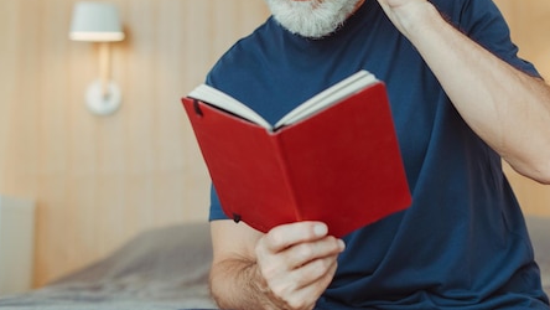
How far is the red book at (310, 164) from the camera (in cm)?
94.8
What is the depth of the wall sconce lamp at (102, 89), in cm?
282.8
